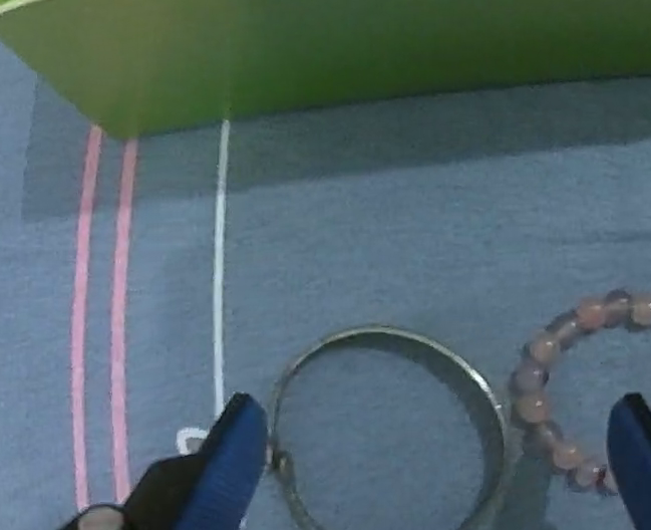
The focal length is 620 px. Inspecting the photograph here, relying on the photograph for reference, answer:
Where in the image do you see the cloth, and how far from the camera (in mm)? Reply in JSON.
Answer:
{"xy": [334, 208], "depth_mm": 168}

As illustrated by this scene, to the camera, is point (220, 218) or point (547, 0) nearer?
point (547, 0)

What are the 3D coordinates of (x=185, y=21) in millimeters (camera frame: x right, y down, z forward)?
(-33, -53, 127)

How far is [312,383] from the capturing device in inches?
6.24

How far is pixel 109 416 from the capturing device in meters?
0.166

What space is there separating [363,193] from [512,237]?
42 mm

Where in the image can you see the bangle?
(391, 444)

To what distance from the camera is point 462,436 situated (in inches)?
5.86

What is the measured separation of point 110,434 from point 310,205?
0.087 m

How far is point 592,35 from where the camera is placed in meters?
0.139

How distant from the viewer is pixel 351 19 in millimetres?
132

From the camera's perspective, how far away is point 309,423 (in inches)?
6.16

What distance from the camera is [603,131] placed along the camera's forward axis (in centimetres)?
15.9

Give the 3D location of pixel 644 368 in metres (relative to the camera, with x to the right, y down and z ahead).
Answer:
(0.082, 0.028, 0.143)

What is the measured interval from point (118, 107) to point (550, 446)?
14.6 cm

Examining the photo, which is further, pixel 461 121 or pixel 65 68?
pixel 461 121

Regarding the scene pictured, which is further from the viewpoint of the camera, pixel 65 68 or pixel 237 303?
pixel 237 303

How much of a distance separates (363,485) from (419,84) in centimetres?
10.8

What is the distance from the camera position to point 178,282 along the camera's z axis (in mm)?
171
